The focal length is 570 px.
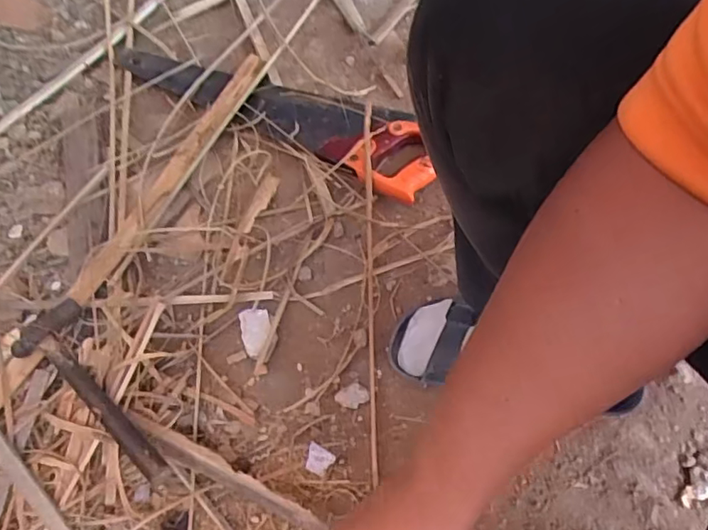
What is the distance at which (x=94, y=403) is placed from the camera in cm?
55.8

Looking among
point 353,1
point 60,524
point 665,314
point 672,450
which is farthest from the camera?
point 353,1

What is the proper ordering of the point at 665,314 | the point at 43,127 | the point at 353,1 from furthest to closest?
1. the point at 353,1
2. the point at 43,127
3. the point at 665,314

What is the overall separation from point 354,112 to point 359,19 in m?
0.205

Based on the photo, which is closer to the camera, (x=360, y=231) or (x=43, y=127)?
(x=360, y=231)

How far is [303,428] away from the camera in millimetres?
635

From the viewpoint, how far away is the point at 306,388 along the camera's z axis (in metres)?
0.655

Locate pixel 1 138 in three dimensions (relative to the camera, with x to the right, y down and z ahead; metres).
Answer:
(-0.497, -0.178, 0.811)

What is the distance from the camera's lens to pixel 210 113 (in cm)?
78.3

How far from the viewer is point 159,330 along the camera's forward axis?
0.656 m

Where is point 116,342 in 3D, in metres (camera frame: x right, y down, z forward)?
(-0.261, 0.085, 0.628)

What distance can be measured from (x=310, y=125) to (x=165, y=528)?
0.522 meters

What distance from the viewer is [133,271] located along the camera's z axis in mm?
693

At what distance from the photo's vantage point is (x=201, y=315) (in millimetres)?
684

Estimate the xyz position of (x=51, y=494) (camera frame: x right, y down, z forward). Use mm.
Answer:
(-294, 223, 555)

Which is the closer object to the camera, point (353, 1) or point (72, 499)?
point (72, 499)

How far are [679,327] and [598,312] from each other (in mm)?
40

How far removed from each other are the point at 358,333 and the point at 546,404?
1.296ft

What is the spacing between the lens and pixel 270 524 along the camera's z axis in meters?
0.587

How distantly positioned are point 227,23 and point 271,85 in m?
0.200

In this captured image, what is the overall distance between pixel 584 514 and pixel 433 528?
13.91 inches

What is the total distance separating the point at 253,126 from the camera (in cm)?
79.2

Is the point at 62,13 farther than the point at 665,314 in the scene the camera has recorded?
Yes
